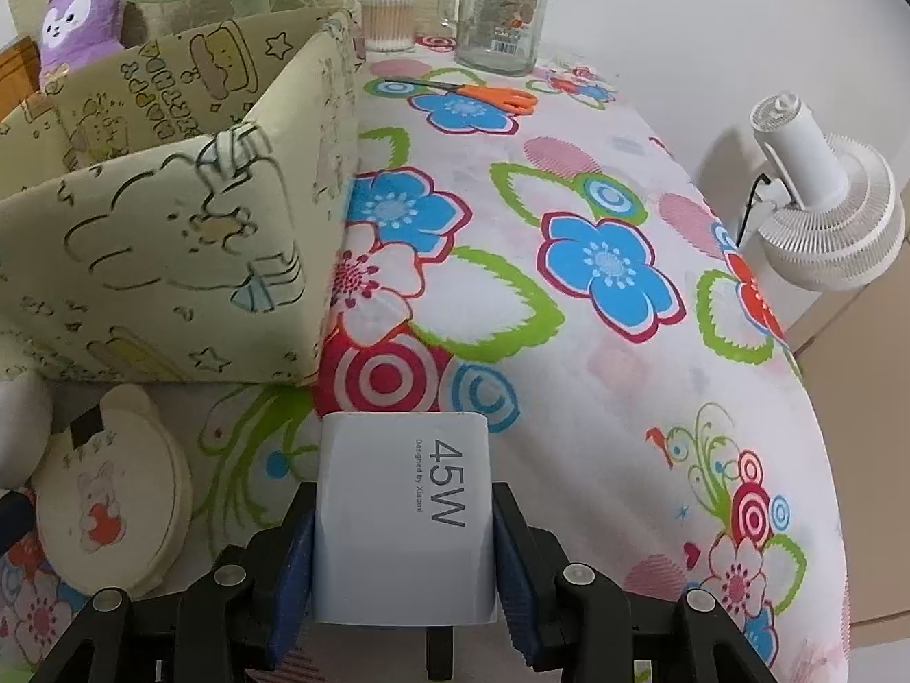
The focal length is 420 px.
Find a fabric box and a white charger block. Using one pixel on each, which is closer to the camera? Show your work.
Fabric box: at (150, 219), depth ≈ 7.5 cm
White charger block: at (405, 538), depth ≈ 9.7 cm
Depths: 7.5 < 9.7
Answer: fabric box
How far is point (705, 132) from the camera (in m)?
0.447
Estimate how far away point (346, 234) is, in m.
0.189
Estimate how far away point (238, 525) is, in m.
0.127
